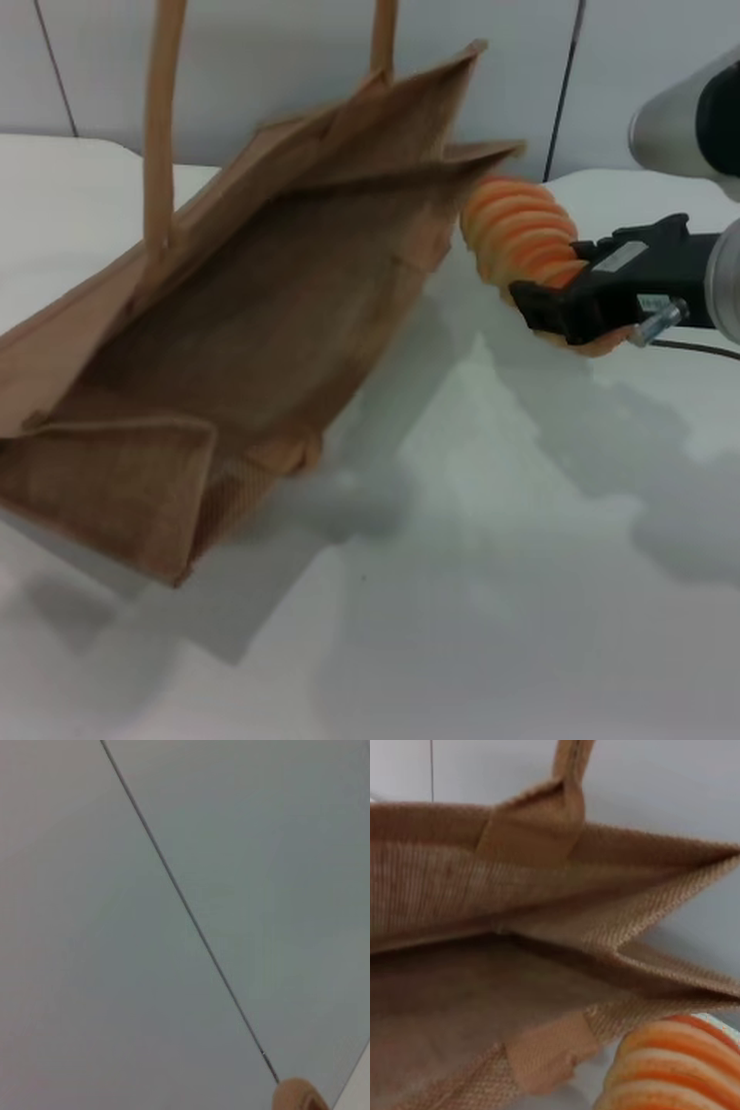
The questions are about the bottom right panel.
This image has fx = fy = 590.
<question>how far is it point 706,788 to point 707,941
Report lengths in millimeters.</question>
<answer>111 millimeters</answer>
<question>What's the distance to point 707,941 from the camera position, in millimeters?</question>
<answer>433 millimeters</answer>
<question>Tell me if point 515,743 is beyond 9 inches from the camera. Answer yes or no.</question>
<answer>yes</answer>
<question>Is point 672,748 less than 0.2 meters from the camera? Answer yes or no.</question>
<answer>no</answer>
